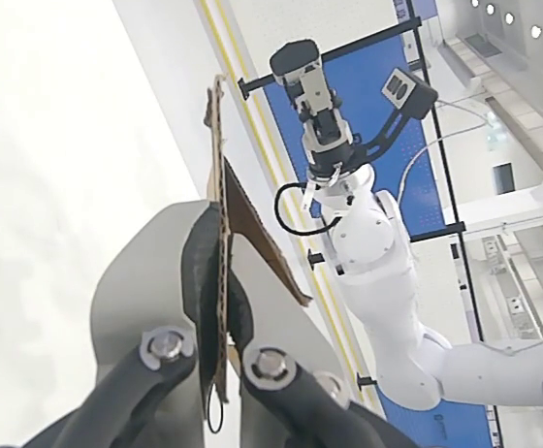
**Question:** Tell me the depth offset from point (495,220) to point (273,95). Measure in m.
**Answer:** Just about -2.14 meters.

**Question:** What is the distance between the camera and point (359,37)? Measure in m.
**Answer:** 2.95 meters from the camera.

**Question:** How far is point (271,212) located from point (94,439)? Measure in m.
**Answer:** Somewhere around 3.22 meters.

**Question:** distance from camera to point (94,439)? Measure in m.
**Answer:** Maybe 0.07 meters.

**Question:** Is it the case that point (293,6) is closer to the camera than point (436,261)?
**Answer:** yes

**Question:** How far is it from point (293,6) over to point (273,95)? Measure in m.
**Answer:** 0.59 meters

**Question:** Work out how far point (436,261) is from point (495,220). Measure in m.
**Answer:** About 2.11 meters, straight-line.

